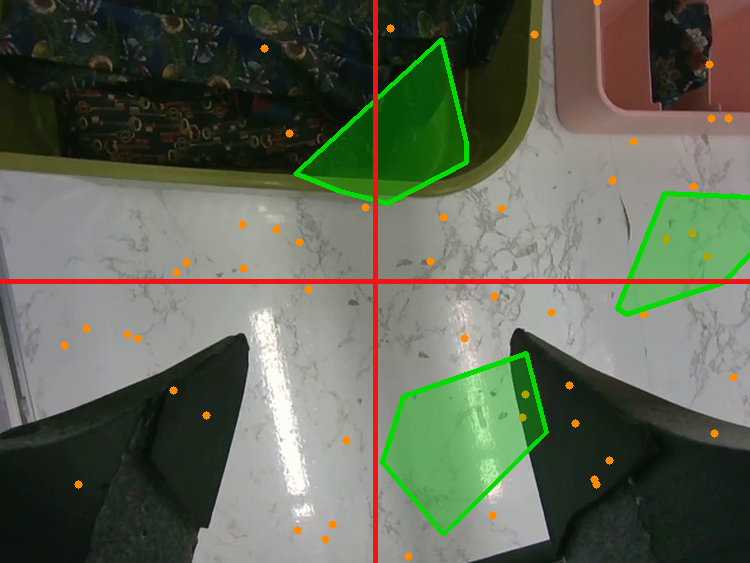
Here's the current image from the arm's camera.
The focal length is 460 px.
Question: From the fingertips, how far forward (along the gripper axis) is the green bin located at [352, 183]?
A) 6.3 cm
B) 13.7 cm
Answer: B

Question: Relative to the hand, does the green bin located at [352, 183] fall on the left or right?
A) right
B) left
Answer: B

